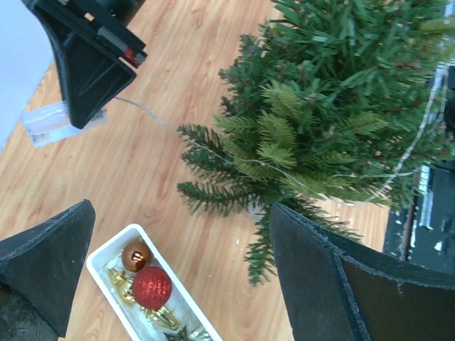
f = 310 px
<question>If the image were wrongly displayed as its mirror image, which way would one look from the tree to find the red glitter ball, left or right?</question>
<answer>Right.</answer>
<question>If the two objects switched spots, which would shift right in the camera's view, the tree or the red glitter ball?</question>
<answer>The red glitter ball.</answer>
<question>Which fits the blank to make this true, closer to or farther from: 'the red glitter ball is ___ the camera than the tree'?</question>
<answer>Farther from.</answer>
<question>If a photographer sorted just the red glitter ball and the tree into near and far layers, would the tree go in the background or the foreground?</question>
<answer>The foreground.</answer>
